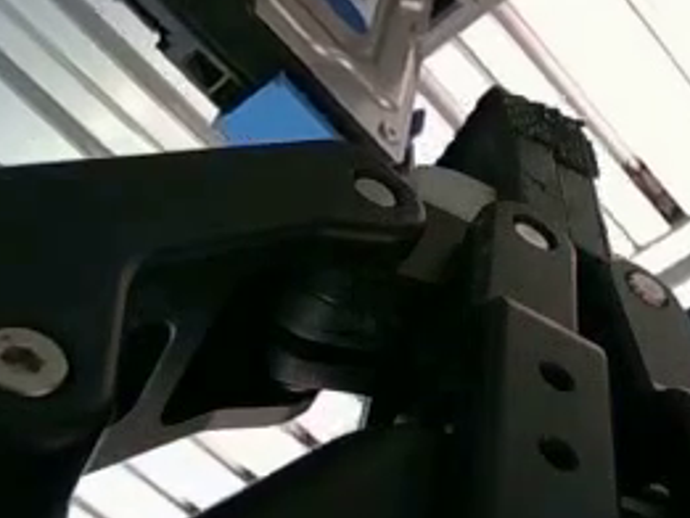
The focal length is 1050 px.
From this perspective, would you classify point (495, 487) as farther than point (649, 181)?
No

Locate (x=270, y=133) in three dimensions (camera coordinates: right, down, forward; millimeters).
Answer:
(-15, -26, 222)

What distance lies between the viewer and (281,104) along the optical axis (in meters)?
0.218

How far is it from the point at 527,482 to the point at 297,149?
0.049 metres

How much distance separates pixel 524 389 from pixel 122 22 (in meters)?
0.331

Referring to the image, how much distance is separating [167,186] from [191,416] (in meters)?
0.023

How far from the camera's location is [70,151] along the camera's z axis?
0.424 metres

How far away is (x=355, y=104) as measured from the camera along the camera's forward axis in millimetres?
225

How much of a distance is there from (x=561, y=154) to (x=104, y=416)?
9.5 cm

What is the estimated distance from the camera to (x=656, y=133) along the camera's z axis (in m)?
0.383

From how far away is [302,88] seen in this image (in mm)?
220

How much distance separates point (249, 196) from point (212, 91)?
12.5 centimetres

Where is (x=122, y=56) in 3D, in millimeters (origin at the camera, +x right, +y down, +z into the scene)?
(-82, -75, 397)

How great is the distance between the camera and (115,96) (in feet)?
1.336

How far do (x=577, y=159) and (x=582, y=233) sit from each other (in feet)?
0.078

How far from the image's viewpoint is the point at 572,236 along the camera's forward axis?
132 mm

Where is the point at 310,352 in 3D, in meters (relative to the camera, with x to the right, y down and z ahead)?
(-0.003, 0.010, 0.110)

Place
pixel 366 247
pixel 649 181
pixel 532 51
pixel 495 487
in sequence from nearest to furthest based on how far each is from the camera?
pixel 495 487 → pixel 366 247 → pixel 532 51 → pixel 649 181

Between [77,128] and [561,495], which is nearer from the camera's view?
[561,495]

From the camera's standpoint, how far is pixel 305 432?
1.612 ft

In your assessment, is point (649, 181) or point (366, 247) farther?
point (649, 181)

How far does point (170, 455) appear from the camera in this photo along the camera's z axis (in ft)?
1.686

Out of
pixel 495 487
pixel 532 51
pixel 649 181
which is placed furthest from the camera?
pixel 649 181
